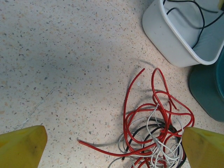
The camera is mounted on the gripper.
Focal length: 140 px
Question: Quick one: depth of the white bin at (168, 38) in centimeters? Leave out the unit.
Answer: 23.3

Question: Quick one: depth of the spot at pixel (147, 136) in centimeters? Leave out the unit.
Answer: 22.6

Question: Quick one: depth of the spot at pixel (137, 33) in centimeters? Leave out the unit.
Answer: 26.4

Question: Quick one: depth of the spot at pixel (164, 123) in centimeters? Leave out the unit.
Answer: 24.4

